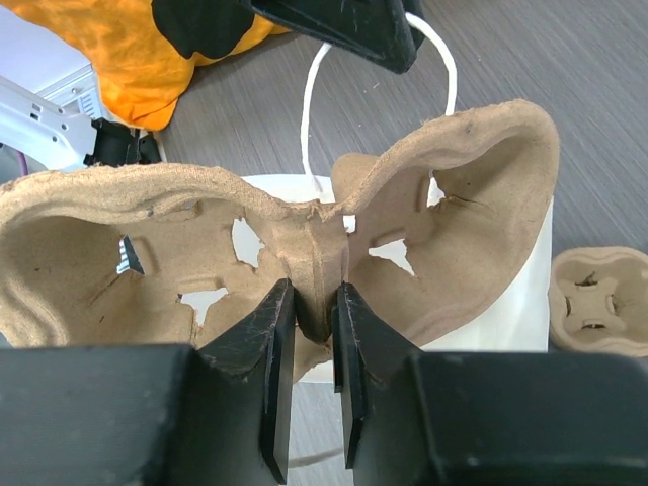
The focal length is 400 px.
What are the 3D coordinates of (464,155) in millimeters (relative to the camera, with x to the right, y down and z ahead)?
(47, -29, 134)

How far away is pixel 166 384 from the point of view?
3.4 cm

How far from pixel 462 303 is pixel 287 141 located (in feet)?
1.464

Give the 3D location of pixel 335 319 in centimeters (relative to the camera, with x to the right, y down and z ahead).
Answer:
(0.3, 2.4, 12.6)

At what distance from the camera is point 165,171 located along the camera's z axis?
11.0 cm

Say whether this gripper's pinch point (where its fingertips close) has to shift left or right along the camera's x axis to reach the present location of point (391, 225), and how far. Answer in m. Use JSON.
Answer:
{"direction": "right", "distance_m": 0.031}

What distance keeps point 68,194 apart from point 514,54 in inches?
23.21

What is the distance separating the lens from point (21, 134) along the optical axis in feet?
1.325

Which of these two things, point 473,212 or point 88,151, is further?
point 88,151

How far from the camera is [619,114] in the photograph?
0.481 meters

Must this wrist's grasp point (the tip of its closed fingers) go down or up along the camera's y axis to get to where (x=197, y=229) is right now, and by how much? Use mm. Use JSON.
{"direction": "up", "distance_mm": 23}

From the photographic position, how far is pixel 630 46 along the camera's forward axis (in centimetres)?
50.2

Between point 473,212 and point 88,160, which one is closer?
point 473,212

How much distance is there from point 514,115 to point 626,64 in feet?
1.694

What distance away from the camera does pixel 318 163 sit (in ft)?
1.823

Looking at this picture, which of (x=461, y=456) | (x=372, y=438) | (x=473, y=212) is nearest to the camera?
(x=461, y=456)

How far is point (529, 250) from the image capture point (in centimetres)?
17.4

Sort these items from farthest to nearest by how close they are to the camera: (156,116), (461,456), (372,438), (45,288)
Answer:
(156,116) → (45,288) → (372,438) → (461,456)

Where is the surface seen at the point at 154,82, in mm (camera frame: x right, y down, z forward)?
(-263, -246, 604)

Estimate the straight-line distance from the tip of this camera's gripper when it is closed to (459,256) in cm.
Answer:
7.7

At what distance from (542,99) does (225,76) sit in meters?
0.469

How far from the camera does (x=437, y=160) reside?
133 mm

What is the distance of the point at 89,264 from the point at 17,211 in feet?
0.131

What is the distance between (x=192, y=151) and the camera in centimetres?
61.1

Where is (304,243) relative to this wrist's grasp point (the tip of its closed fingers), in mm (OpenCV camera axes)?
(-4, -18, -23)

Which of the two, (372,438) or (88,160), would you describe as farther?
(88,160)

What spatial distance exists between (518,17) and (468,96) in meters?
0.142
